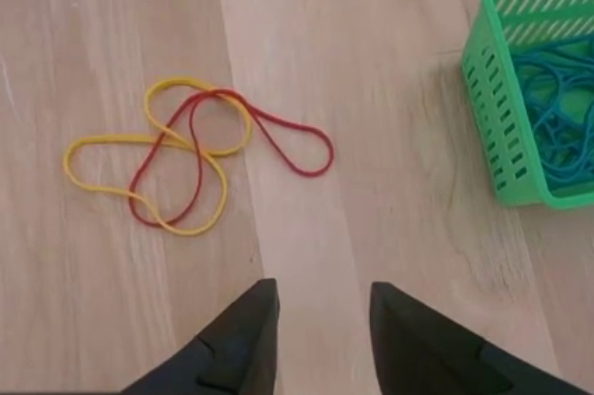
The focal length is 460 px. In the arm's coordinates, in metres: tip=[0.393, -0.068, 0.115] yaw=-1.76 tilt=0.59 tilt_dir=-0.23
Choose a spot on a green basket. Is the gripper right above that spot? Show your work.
Green basket: at (552, 3)
Where the gripper would land: (299, 314)
Error right in the image ≈ 0.126 m
Error up in the image ≈ 0.152 m
Image right, in the arm's axes = (cos(yaw), sin(yaw)) = (cos(-1.76), sin(-1.76)) = (-0.188, -0.982)
Image up, in the arm's axes = (-sin(yaw), cos(yaw)) = (0.982, -0.188)
Move = error right × image right + error up × image up = 0.126 × (-0.188, -0.982) + 0.152 × (0.982, -0.188) = (0.126, -0.152) m
New position = tip + move = (0.393, -0.068) + (0.126, -0.152) = (0.519, -0.220) m
Length of the move = √(0.126² + (-0.152)²) = 0.197 m
Lined up (within 0.02 m)? 0.197 ≥ 0.02, so no
